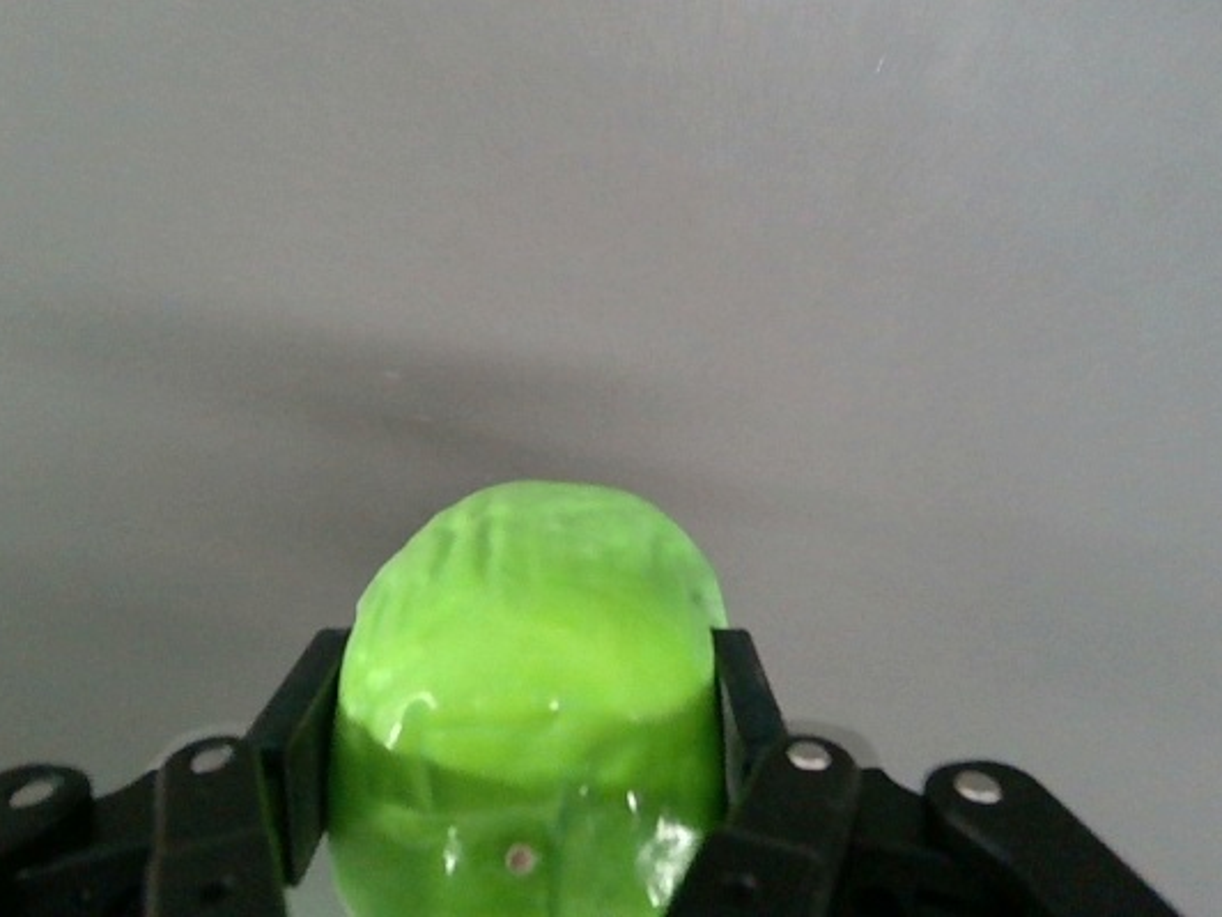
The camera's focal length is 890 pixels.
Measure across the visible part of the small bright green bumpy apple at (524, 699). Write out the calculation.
Real size ≈ 5.8 cm
Edges: (338, 699), (715, 699)
Apparent size = 715 - 338 = 377 px
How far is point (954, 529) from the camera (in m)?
0.413
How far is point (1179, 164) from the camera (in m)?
0.370
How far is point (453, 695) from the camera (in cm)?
12.5
